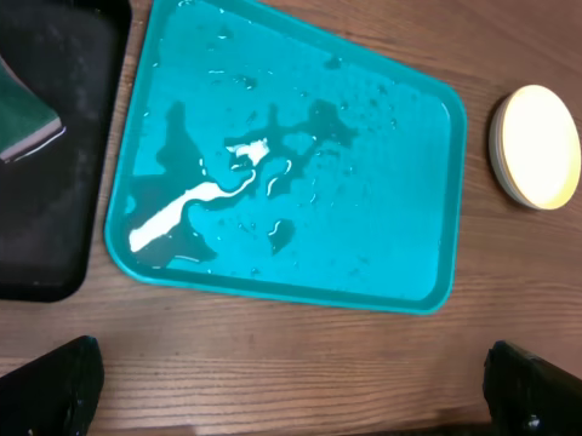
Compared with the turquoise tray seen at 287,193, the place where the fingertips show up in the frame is lower.
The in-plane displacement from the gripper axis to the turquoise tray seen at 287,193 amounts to 0.6 centimeters left and 9.1 centimeters down.
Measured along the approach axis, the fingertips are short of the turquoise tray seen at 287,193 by 32.6 centimeters.
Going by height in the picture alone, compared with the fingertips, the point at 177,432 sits lower.
